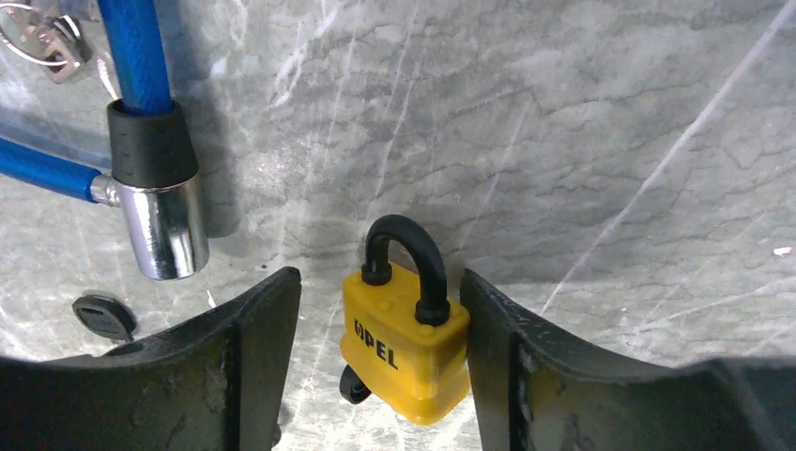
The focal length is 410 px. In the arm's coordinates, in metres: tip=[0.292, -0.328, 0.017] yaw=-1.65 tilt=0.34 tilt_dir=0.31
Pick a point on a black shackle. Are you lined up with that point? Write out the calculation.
Black shackle: pixel (393, 227)
Spot straight below the gripper: (380, 275)
Gap right in the image ≈ 0.007 m
Gap up in the image ≈ 0.029 m
Image right, in the arm's axes = (cos(yaw), sin(yaw)) = (cos(-1.65), sin(-1.65)) = (-0.079, -0.997)
Image up, in the arm's axes = (-sin(yaw), cos(yaw)) = (0.997, -0.079)
Move = gap right * image right + gap up * image up = 0.007 * (-0.079, -0.997) + 0.029 * (0.997, -0.079) = (0.028, -0.009) m
Target = tip + move = (0.292, -0.328) + (0.028, -0.009) = (0.320, -0.337) m
Distance to move = sqrt(0.028^2 + (-0.009)^2) = 0.029 m
Lined up (within 0.02 m)? 0.029 >= 0.02, so no
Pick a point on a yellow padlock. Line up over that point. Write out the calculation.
Yellow padlock: pixel (405, 334)
Spot straight below the gripper: (380, 275)
Gap right in the image ≈ 0.014 m
Gap up in the image ≈ 0.005 m, ignoring height (the point only appears below the landing spot because of the viewpoint)
Image right, in the arm's axes = (cos(yaw), sin(yaw)) = (cos(-1.65), sin(-1.65)) = (-0.079, -0.997)
Image up, in the arm's axes = (-sin(yaw), cos(yaw)) = (0.997, -0.079)
Move = gap right * image right + gap up * image up = 0.014 * (-0.079, -0.997) + 0.005 * (0.997, -0.079) = (0.004, -0.014) m
Target = tip + move = (0.292, -0.328) + (0.004, -0.014) = (0.296, -0.342) m
Distance to move = sqrt(0.004^2 + (-0.014)^2) = 0.015 m
Lined up to begin with (within 0.02 m)? 0.015 < 0.02, so yes
